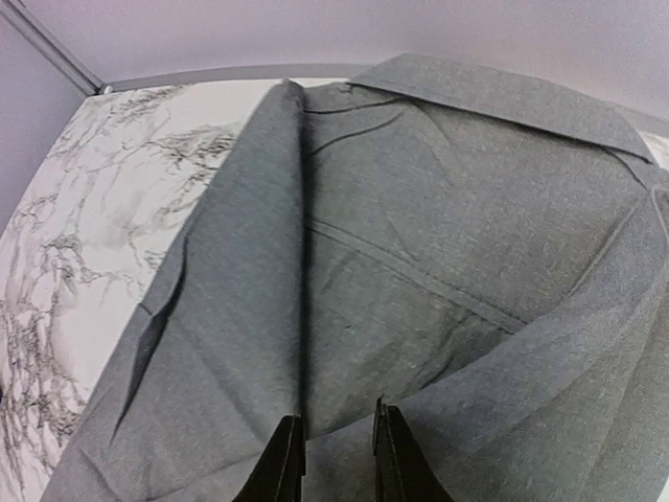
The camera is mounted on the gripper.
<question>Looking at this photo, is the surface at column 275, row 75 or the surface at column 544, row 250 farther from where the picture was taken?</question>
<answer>The surface at column 275, row 75</answer>
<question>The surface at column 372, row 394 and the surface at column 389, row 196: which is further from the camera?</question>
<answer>The surface at column 389, row 196</answer>
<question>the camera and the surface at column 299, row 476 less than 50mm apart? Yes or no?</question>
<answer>No</answer>
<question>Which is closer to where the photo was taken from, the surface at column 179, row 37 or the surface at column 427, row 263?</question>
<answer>The surface at column 427, row 263</answer>
